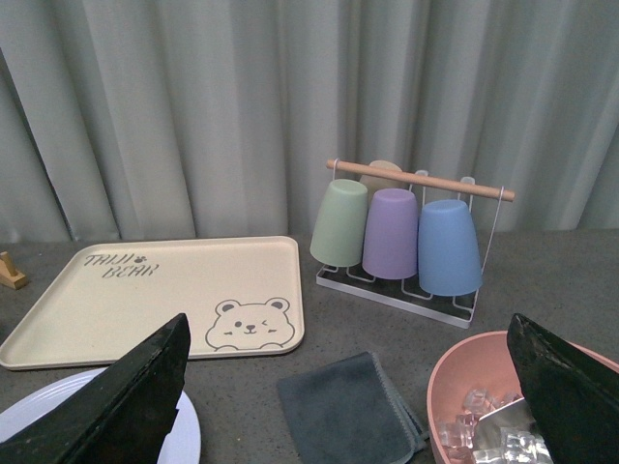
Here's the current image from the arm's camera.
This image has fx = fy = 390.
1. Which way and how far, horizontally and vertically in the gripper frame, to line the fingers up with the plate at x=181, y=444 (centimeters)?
Left 13 centimeters; down 28 centimeters
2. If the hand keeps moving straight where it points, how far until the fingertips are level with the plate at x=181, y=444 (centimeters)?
14 centimeters
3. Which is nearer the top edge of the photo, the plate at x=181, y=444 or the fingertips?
The fingertips
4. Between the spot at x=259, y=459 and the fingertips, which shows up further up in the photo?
The fingertips
